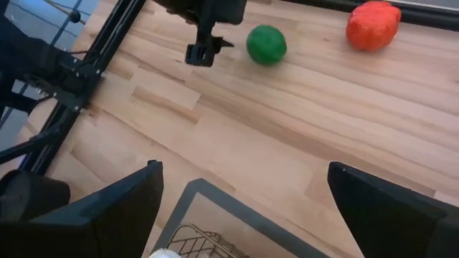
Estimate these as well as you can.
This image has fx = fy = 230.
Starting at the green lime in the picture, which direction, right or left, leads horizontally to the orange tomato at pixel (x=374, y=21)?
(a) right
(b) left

a

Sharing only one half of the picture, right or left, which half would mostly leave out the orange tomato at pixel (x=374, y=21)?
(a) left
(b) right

a

